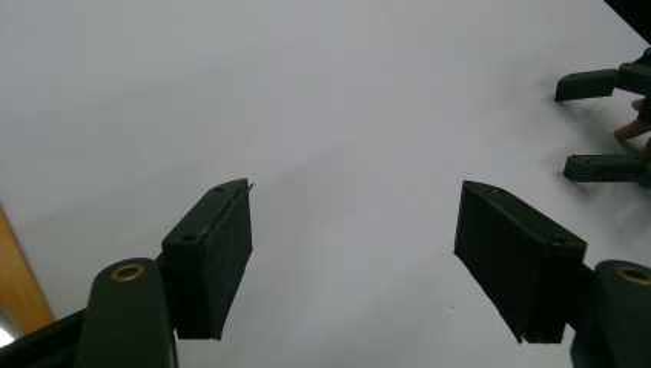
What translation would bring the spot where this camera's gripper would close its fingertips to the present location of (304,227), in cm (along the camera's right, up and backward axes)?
(-2.0, -1.5, -5.7)

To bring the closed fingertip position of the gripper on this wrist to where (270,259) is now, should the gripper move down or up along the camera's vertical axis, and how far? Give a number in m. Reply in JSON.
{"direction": "down", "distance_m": 0.028}

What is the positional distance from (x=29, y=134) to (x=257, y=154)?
0.10 meters

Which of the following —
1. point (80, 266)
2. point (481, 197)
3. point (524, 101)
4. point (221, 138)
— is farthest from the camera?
point (524, 101)

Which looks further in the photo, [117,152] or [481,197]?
[117,152]

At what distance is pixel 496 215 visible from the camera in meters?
0.08

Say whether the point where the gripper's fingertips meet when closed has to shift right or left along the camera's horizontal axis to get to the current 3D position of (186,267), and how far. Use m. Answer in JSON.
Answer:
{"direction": "left", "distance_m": 0.038}

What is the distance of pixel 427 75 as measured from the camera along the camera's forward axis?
0.25 m

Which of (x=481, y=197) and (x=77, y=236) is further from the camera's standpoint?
(x=77, y=236)

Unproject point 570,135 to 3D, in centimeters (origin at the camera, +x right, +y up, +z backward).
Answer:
(20.8, 4.1, -28.1)

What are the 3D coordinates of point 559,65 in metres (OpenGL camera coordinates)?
(0.230, 0.117, -0.325)

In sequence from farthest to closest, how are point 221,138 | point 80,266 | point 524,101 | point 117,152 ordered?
point 524,101 → point 221,138 → point 117,152 → point 80,266

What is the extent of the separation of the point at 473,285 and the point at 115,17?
0.833ft

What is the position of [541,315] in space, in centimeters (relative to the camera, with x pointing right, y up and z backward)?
(4.6, -2.8, -7.1)

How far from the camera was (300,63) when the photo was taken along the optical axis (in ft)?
0.71

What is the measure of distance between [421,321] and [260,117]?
0.457ft

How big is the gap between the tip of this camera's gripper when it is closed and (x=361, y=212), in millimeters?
72

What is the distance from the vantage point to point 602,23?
0.39m

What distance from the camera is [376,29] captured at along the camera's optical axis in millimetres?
256

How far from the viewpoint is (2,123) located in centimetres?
14.7

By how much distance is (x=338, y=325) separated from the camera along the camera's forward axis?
6.10 inches

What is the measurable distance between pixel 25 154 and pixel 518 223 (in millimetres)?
189

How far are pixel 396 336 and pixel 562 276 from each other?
0.11m

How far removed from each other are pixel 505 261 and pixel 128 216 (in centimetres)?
14.6

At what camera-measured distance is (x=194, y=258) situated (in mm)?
67

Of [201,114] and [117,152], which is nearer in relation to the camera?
[117,152]

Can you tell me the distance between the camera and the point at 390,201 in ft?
0.64
